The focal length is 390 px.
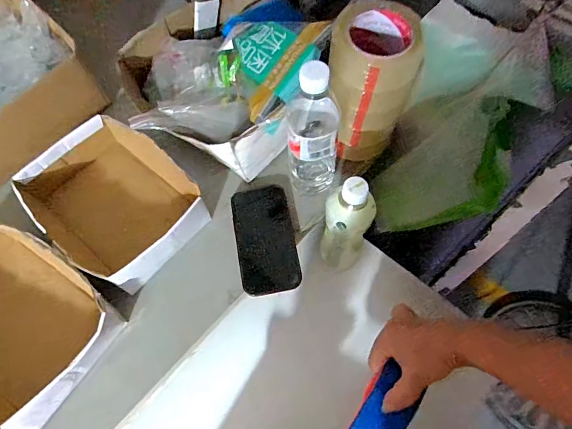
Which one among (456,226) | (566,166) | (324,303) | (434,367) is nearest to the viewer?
(434,367)

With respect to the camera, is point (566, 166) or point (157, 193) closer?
point (566, 166)

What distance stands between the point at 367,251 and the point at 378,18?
0.344 m

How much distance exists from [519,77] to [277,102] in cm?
26.3

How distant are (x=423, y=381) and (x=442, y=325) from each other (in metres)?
0.074

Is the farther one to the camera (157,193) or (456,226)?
(456,226)

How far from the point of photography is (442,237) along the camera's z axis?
767 mm

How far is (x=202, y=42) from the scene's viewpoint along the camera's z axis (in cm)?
68.5

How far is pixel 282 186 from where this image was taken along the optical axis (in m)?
0.604

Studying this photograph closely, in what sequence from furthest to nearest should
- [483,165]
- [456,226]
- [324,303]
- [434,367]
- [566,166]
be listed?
[456,226] > [324,303] > [483,165] > [566,166] > [434,367]

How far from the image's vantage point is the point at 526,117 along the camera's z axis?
44.9cm

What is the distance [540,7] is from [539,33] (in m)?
0.023

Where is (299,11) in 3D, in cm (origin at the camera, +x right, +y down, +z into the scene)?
(2.8, -41.9, 81.1)

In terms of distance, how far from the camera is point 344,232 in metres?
0.509

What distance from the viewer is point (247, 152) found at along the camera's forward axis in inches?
22.49

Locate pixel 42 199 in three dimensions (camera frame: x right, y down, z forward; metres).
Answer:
(-0.366, -0.023, 0.589)

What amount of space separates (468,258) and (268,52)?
0.541 metres

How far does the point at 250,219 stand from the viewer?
588 millimetres

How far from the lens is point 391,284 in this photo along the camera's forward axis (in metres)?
0.626

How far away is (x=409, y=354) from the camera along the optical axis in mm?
434

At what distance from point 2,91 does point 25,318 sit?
323 millimetres

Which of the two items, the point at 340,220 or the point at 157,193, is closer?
the point at 340,220

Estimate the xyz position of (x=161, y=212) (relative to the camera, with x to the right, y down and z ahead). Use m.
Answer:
(-0.197, -0.003, 0.621)
